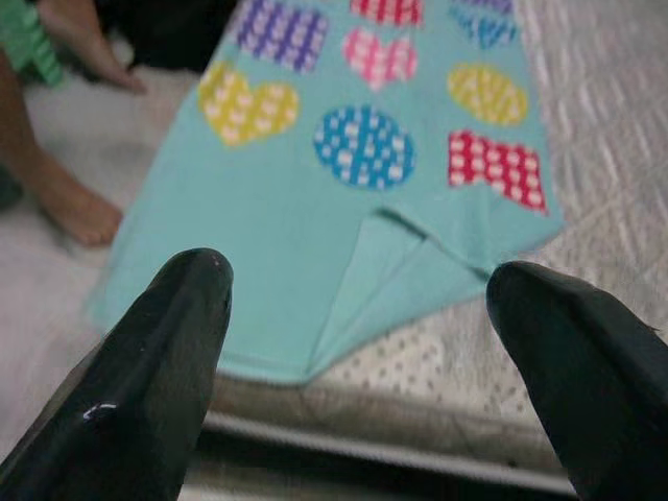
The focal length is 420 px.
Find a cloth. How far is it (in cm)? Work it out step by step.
Position in the image: (353, 150)
Endpoints: (142, 191), (551, 191)
Size in pixels = 551 - 142 = 409 px
Actual size: about 49.6 cm
Depth = focal length * actual size / size in pixels = 420 * 49.6 / 409 = 50.9 cm
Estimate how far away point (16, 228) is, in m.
0.817
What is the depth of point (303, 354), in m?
0.367
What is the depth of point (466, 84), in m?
0.636
